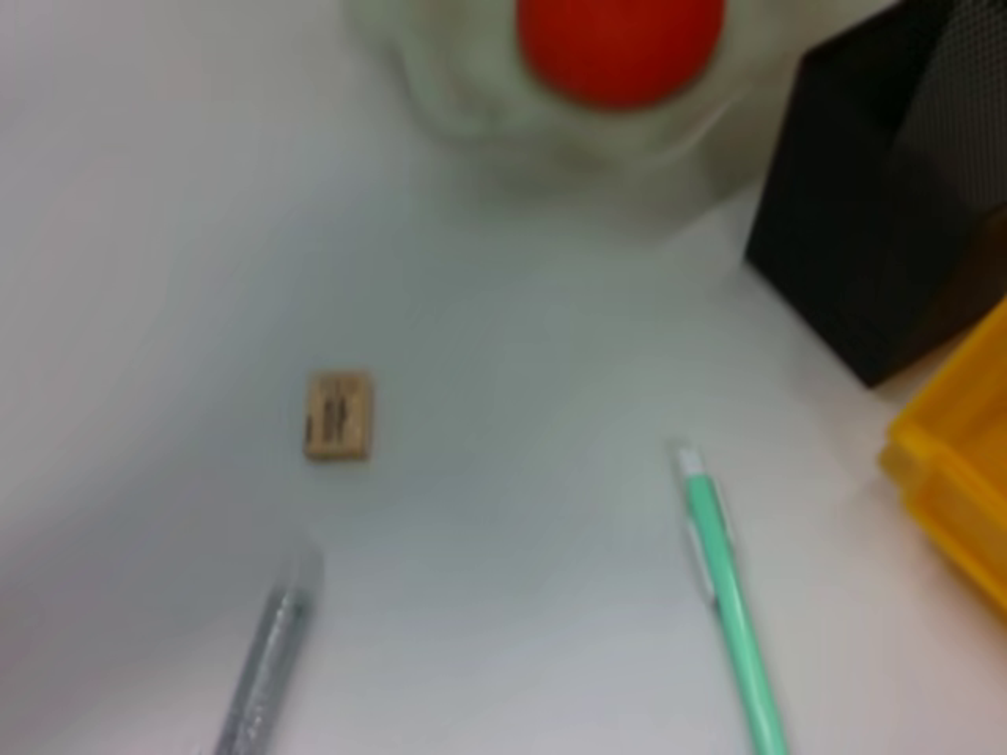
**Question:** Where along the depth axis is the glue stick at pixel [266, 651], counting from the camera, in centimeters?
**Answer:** 31.4cm.

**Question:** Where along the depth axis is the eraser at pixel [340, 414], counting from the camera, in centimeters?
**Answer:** 33.8cm.

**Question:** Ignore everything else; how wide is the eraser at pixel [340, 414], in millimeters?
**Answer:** 24mm.

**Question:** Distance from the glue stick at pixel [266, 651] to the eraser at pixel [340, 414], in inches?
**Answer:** 3.3in.

